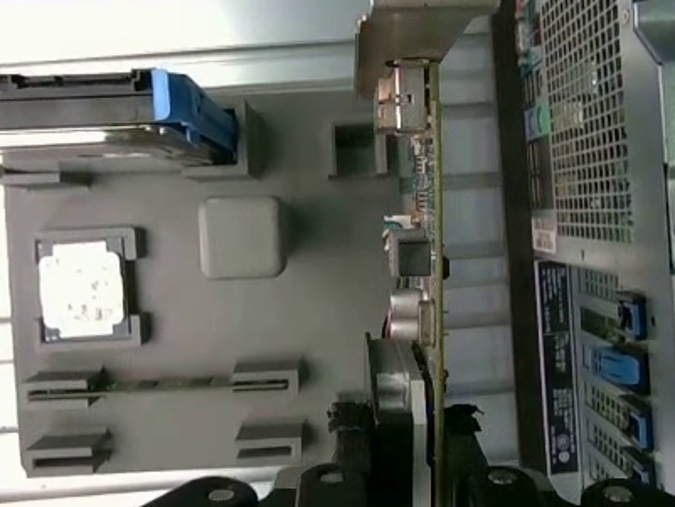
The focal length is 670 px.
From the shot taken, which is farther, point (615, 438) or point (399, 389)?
point (615, 438)

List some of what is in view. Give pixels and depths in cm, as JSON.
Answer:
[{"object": "gpu", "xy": [423, 241], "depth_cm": 15.4}]

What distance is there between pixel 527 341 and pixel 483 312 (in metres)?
0.03

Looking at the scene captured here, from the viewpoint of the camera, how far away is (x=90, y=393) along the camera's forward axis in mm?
349

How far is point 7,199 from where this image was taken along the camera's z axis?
370 mm

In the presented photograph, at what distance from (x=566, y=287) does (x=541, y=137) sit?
8.6 cm

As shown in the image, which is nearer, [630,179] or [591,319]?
[630,179]

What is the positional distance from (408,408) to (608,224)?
15.4 cm

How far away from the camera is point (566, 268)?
36.0 cm

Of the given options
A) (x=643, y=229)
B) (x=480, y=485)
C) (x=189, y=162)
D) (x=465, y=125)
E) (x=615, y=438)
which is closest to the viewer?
(x=480, y=485)

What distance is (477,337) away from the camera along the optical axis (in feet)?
1.25

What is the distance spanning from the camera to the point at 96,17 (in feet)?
1.22

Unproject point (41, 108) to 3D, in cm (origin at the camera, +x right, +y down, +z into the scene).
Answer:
(-9.7, -4.8, 21.9)

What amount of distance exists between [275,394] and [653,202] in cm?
21.7

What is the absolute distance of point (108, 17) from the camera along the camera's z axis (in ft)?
1.22

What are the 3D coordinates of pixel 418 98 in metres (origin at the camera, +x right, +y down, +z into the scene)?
(0.018, -0.034, 0.142)

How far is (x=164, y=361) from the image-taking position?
375 mm

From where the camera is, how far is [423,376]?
0.475 ft
